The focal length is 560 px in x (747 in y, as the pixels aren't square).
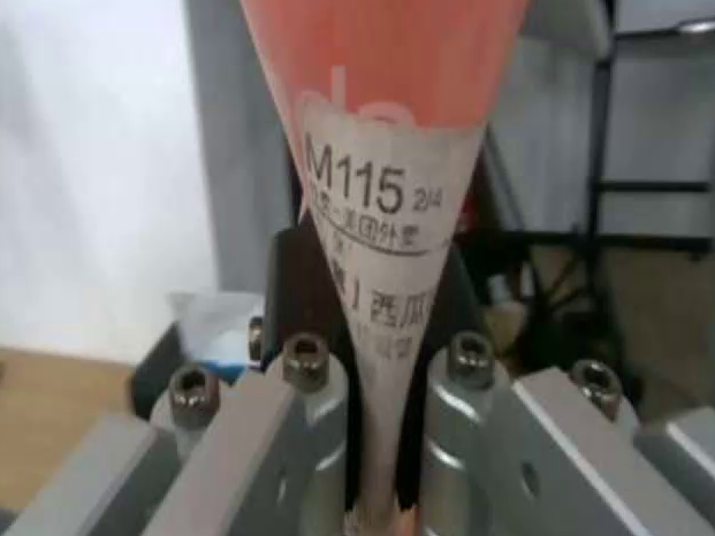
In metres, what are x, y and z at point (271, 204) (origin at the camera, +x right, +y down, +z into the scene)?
(-0.141, -0.078, 0.890)

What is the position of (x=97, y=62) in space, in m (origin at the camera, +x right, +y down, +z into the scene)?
(-0.335, -0.198, 0.678)

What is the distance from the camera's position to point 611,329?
2101 mm

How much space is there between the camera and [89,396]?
775 millimetres

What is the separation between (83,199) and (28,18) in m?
0.192

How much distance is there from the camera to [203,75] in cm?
67.7

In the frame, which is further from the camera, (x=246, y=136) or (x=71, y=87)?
(x=246, y=136)

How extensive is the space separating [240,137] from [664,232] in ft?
7.672

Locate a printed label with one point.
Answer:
[377,222]

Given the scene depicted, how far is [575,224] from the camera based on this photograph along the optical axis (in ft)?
9.091

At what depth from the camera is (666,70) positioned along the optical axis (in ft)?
7.866

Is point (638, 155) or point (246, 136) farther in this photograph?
point (638, 155)

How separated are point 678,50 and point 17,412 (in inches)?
99.84

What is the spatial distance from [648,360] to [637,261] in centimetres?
58.9

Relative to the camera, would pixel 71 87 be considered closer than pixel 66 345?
Yes

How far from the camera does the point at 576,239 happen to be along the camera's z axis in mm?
2684

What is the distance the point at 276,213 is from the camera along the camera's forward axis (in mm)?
914

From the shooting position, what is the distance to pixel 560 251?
2729mm
